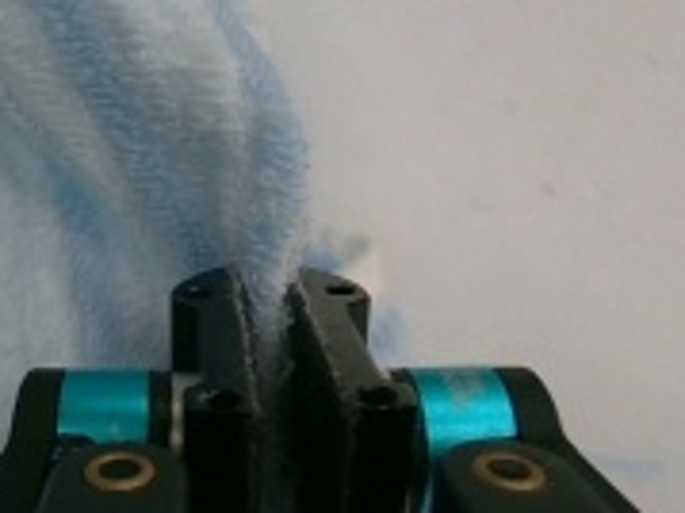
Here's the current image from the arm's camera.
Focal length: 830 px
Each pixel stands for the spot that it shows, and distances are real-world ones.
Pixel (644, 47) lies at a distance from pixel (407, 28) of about 4.6 centimeters.
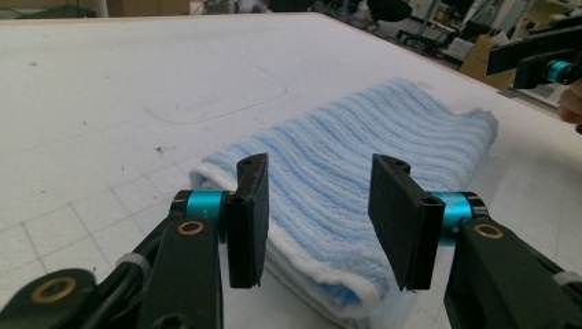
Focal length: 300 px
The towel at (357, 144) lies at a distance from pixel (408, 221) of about 16.0 centimeters.
